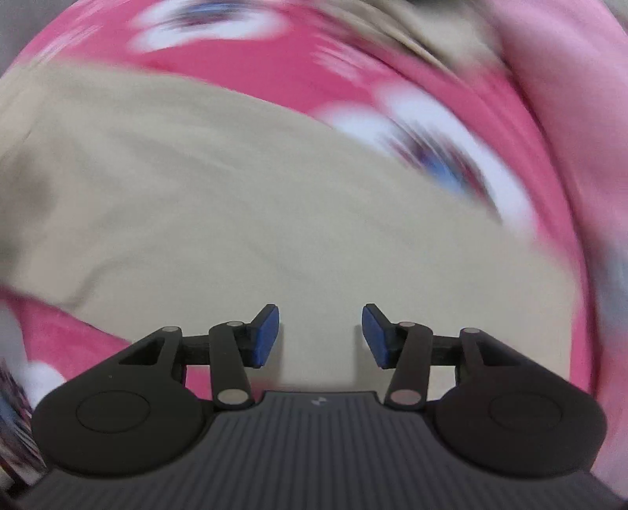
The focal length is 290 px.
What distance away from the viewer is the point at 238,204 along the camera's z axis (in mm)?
203

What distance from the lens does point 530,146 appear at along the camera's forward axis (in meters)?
0.276

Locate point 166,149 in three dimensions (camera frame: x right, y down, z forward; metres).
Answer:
(-0.125, -0.084, 0.206)

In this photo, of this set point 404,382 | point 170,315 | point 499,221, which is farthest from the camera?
point 499,221

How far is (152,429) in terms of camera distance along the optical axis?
4.3cm

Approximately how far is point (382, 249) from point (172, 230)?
15.2cm

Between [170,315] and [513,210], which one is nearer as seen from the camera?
[170,315]

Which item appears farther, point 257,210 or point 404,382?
point 257,210

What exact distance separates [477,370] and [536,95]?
377 millimetres

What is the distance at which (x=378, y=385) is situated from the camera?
0.596 feet

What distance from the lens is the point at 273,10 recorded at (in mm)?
309

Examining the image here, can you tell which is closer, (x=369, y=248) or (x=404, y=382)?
(x=404, y=382)

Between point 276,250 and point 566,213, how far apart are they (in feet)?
1.098

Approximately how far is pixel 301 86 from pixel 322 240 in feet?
0.573

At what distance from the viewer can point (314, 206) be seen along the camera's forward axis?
0.211m

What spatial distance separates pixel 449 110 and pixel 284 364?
0.976 ft

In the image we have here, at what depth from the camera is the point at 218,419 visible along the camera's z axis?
5.1cm

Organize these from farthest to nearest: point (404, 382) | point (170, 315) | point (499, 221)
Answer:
point (499, 221) > point (170, 315) > point (404, 382)

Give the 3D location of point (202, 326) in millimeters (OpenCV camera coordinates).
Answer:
(-76, 50, 177)

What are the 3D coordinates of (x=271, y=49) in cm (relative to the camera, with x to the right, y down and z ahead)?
(-5.7, -24.0, 28.3)

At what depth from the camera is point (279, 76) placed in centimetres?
27.0

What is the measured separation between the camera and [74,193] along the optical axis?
0.610ft

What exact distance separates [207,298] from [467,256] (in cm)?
21.0
